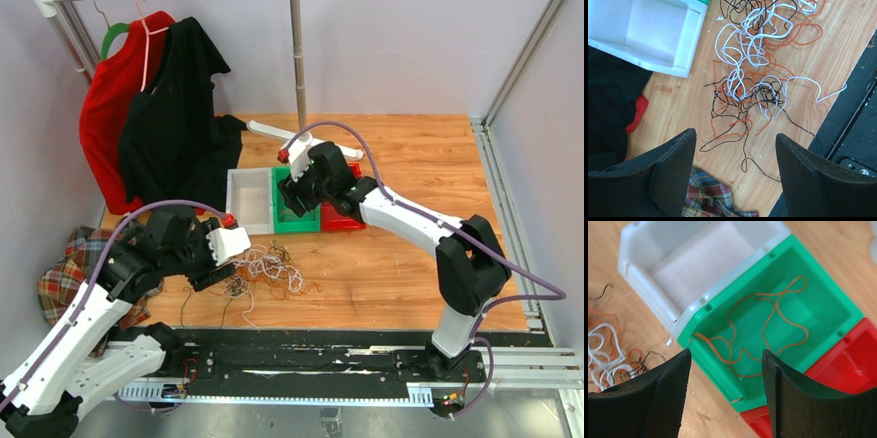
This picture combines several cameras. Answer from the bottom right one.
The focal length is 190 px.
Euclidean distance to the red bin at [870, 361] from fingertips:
20.1 cm
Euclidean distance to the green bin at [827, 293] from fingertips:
14.3 cm
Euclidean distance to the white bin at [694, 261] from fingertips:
18.7 cm
